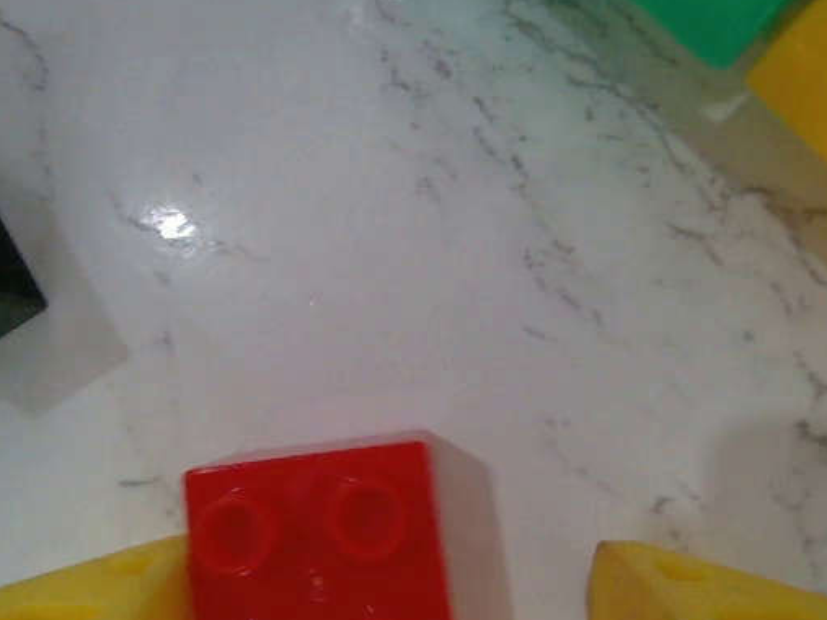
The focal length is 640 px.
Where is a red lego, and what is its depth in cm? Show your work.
Pixel: (320, 586)
Edge pixels: (195, 605), (444, 573)
Apparent span = sqrt((444 - 195)^2 + (605 - 573)^2) = 251 px
Real span: about 3.2 cm
Depth = focal length * real span / apparent span = 640 * 3.2 / 251 = 8.2 cm
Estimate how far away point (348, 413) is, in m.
0.10
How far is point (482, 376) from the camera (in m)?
0.10
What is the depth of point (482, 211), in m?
0.10
